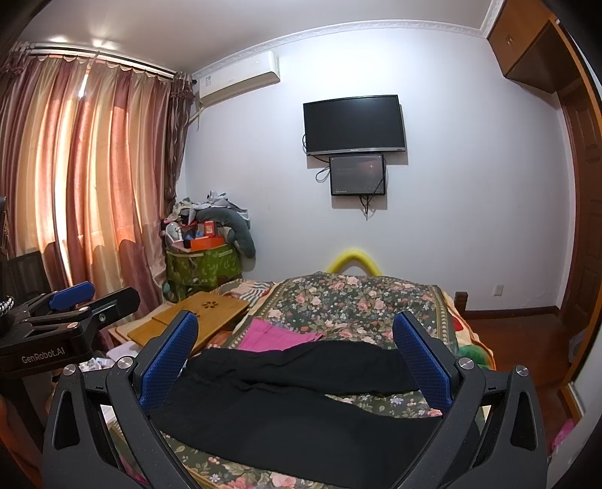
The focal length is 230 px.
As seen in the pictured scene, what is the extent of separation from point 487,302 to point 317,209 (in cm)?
163.6

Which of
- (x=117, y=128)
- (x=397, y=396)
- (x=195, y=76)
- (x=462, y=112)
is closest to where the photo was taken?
(x=397, y=396)

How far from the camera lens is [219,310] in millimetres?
995

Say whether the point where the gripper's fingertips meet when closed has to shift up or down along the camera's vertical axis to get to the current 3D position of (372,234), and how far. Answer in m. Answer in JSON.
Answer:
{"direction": "up", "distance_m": 0.152}

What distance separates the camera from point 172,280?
1894 mm

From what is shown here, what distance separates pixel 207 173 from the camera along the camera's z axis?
2091mm

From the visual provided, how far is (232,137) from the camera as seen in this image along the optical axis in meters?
1.910

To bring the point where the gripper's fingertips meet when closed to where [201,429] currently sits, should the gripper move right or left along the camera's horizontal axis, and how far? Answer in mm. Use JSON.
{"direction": "left", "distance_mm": 161}

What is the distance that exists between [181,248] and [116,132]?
1190mm

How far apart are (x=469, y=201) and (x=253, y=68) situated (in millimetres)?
2050

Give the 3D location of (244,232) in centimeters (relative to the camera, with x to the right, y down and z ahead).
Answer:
(-42.7, -14.7, 193.4)

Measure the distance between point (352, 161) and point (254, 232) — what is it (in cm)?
102.3

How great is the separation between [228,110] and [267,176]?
0.826 meters

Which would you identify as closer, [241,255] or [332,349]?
[332,349]

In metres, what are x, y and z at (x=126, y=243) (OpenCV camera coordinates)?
(-1.337, -0.051, 1.490)

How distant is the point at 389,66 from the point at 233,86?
1.363 m

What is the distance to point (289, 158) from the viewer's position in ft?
5.793

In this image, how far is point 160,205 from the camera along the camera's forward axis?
1882 mm

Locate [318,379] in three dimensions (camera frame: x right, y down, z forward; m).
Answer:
(0.053, 0.284, 0.451)

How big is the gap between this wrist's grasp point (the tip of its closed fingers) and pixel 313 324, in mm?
759

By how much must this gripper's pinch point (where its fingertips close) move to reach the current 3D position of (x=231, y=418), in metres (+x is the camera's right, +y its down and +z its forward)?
(-0.111, 0.255, 0.182)

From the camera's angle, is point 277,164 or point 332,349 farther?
point 277,164

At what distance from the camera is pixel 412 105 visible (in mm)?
1312

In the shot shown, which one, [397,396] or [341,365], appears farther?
[341,365]

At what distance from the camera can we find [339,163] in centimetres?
156.3

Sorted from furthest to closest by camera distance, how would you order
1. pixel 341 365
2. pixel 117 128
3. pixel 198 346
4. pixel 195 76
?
1. pixel 195 76
2. pixel 117 128
3. pixel 198 346
4. pixel 341 365

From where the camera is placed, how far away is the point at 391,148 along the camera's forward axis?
139.4cm
